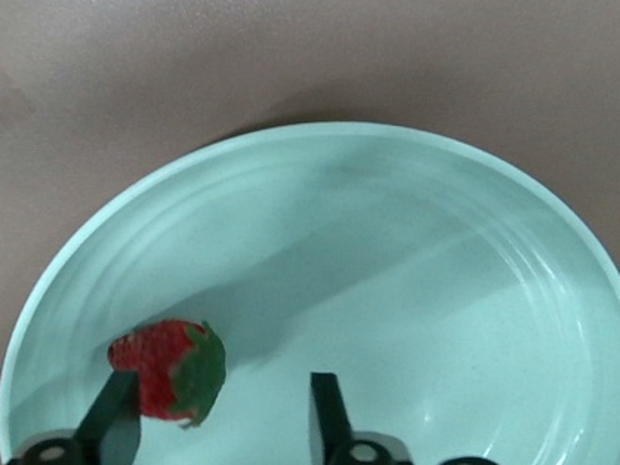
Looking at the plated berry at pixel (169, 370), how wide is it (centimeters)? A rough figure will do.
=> 4 centimeters
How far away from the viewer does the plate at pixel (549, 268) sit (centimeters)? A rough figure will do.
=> 18 centimeters
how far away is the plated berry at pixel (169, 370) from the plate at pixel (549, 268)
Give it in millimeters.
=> 120 millimeters
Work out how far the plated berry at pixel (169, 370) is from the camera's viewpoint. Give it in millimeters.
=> 168 millimeters
